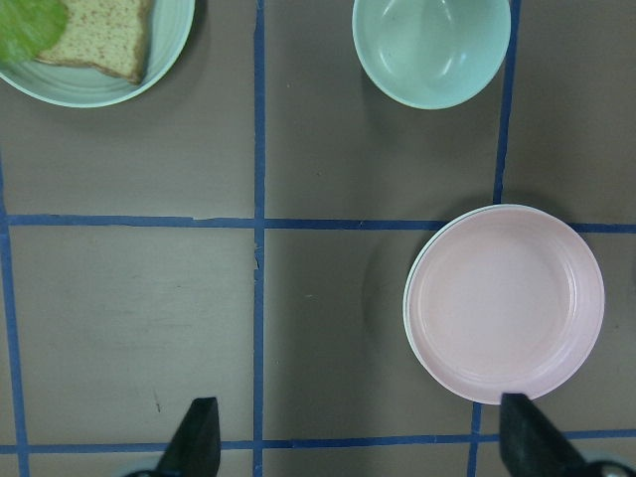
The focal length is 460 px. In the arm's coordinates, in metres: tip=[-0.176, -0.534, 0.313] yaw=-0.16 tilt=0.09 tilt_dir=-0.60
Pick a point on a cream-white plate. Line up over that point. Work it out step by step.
Cream-white plate: at (56, 84)
Where the gripper would land: (306, 251)
Offset right in the picture ≈ -0.226 m
Offset up in the picture ≈ 0.161 m
Picture right, in the arm's axes = (cos(yaw), sin(yaw)) = (cos(-0.16), sin(-0.16)) = (0.987, -0.159)
Picture up, in the arm's axes = (-sin(yaw), cos(yaw)) = (0.159, 0.987)
Move = offset right · picture right + offset up · picture up = -0.226 · (0.987, -0.159) + 0.161 · (0.159, 0.987) = (-0.197, 0.195) m
Goal = tip + move = (-0.176, -0.534) + (-0.197, 0.195) = (-0.373, -0.339) m
Distance to move = √((-0.197)² + 0.195²) = 0.277 m
Lined up before moving (within 0.02 m)? 0.277 ≥ 0.02, so no
